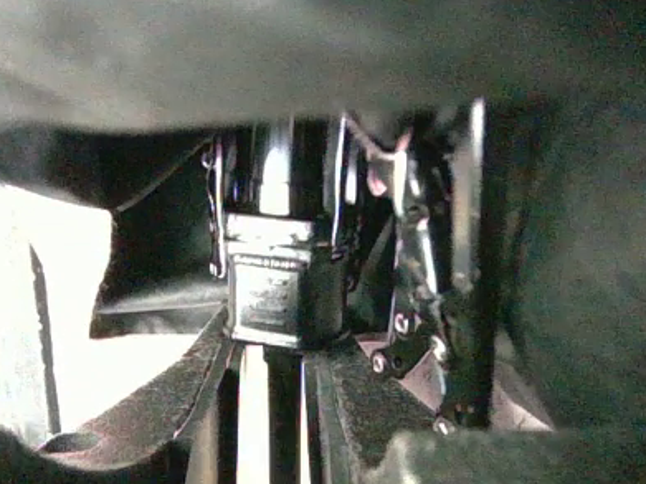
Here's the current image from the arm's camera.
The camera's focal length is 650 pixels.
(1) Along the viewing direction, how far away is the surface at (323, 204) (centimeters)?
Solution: 11.8
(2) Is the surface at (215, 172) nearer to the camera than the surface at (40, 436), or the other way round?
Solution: surface at (215, 172)
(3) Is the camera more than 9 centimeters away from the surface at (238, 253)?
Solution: yes
